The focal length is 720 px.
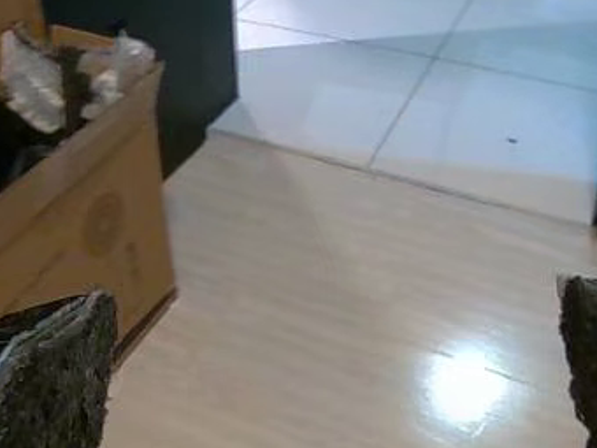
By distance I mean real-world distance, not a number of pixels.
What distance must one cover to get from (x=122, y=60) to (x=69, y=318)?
77.3 centimetres

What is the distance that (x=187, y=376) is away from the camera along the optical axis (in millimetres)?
1001

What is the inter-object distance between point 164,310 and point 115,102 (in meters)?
0.397

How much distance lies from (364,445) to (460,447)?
124 millimetres

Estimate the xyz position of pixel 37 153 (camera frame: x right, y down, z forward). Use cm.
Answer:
(-29.4, -7.9, 79.8)

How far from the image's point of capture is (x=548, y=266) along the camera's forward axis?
118.9 centimetres

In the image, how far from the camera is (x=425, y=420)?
0.953m

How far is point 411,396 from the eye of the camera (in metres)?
0.983

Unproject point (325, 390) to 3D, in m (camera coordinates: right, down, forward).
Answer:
(0.037, 0.231, 0.987)

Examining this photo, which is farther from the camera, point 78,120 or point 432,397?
point 432,397

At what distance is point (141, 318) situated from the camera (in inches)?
40.72

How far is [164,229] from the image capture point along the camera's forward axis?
1.020m

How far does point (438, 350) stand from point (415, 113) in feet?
2.105

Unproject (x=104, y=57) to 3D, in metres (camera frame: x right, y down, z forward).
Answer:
(-0.220, -0.189, 0.808)

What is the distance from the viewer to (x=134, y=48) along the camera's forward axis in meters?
0.826

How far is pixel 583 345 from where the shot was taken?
99 mm

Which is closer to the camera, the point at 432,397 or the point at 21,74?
the point at 21,74

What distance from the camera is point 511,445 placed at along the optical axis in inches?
36.54

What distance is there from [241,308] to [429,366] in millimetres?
294
